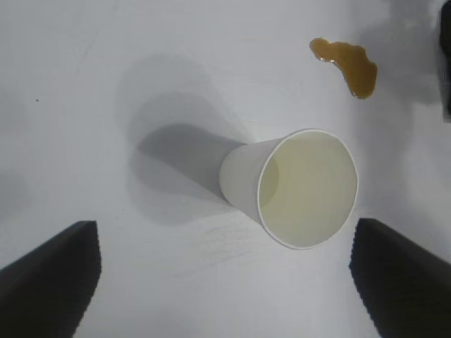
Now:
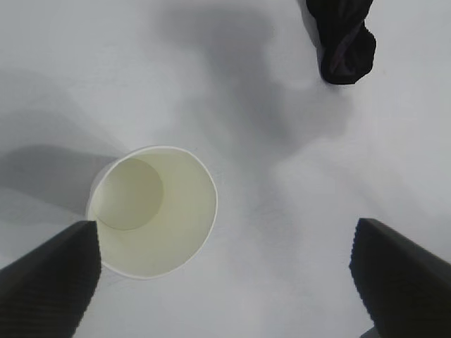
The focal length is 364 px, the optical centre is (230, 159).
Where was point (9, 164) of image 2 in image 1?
[160, 138]
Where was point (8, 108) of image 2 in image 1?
[164, 88]
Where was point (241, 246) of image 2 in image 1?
[338, 241]
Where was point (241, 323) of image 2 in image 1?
[332, 317]
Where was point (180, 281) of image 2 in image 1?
[284, 267]
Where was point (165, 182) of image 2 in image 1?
[283, 170]
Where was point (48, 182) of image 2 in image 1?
[187, 158]
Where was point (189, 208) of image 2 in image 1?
[318, 194]
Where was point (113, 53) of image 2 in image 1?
[250, 48]
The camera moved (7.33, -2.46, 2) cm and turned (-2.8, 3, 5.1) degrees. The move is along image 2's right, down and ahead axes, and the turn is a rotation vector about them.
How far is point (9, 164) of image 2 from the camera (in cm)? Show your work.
In image 1: (160, 138)
Lens distortion: small
Without the rotation = (160, 138) rotated by (2.8, -3, -5.1) degrees = (137, 127)
Parallax in x = 137 - 9 = 128 px
Pixels from centre = 137 - 230 = -93 px
Depth = (focal length * move right - pixels from centre * move ahead) / parallax = (364 * 7.33 - (-93) * 2) / 128 = (2668.12 - (-186)) / 128 = 2854.12 / 128 = 22.3 cm
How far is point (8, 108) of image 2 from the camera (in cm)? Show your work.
In image 1: (164, 88)
Lens distortion: small
Without the rotation = (164, 88) rotated by (2.8, -3, -5.1) degrees = (136, 76)
Parallax in x = 136 - 8 = 128 px
Pixels from centre = 136 - 230 = -94 px
Depth = (focal length * move right - pixels from centre * move ahead) / parallax = (364 * 7.33 - (-94) * 2) / 128 = (2668.12 - (-188)) / 128 = 2856.12 / 128 = 22.3 cm
